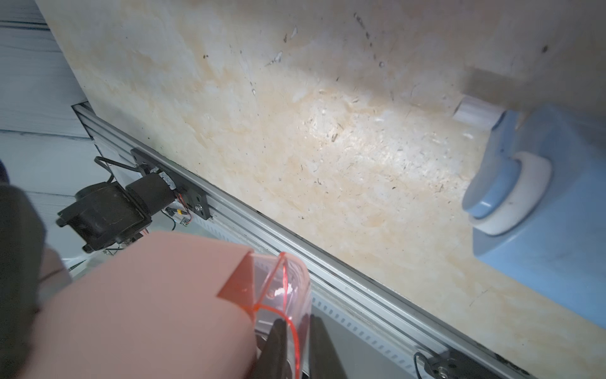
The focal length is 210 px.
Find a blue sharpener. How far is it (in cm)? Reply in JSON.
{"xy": [541, 213], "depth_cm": 7.7}
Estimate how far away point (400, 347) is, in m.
0.311
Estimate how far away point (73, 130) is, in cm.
47.6
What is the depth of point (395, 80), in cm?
14.2
